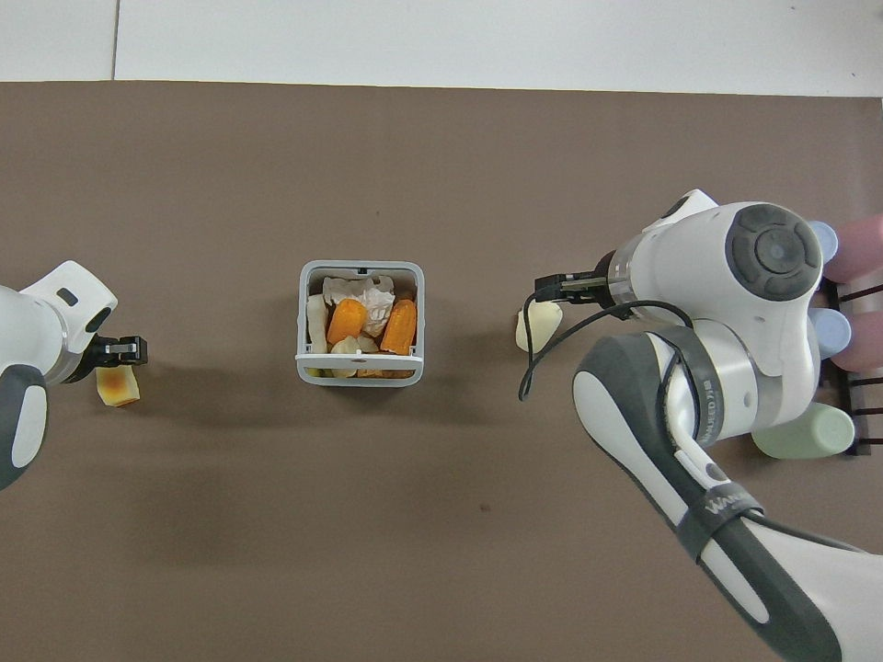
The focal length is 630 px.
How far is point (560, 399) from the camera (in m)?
0.867
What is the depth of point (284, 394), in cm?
86.5
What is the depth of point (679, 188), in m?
0.909
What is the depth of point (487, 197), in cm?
90.4
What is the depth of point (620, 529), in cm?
85.1
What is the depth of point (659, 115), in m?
0.927
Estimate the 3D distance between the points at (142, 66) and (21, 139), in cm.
20.6
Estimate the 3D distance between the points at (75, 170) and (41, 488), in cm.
44.6
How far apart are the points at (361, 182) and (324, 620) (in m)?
0.601
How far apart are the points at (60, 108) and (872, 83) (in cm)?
120.5
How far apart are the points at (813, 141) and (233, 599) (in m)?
1.049
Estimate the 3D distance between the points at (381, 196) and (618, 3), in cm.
48.0
